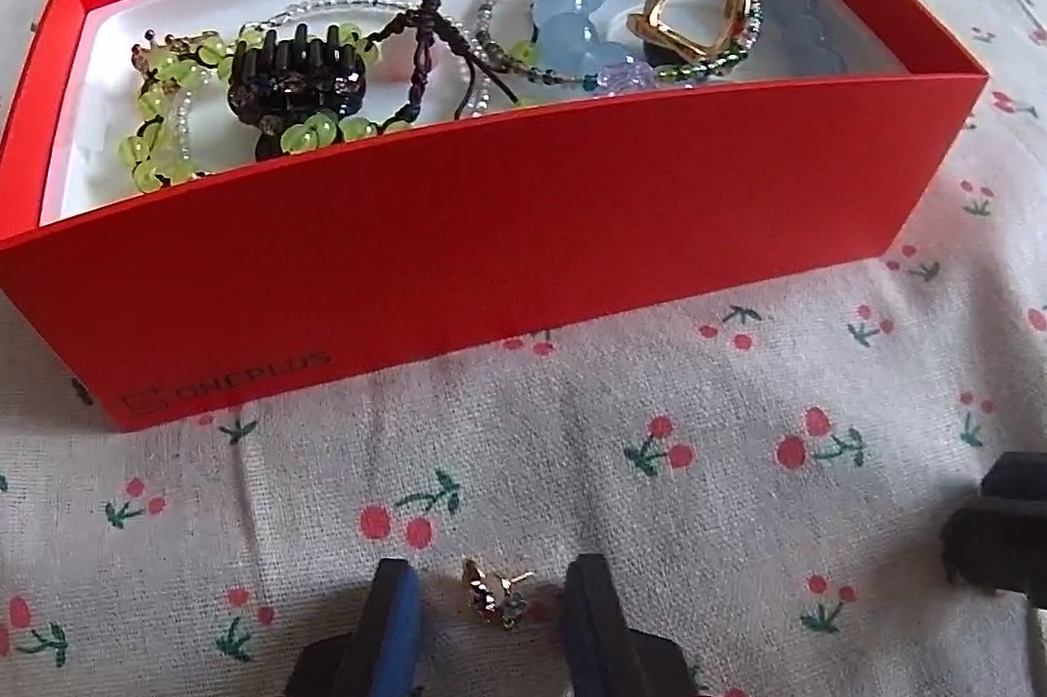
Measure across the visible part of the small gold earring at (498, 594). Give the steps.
Real size: about 1.0 cm
Endpoints: (467, 587), (527, 602)
Apparent size = sqrt((527 - 467)^2 + (602 - 587)^2) = 62 px
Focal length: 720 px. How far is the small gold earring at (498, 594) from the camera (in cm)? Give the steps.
Distance = focal length * real size / apparent size = 720 * 1.0 / 62 = 11.6 cm
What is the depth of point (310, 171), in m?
0.09
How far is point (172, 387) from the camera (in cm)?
12.4
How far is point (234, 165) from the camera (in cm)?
11.7
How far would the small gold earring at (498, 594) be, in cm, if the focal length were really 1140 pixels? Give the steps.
Distance = focal length * real size / apparent size = 1140 * 1.0 / 62 = 18.4 cm
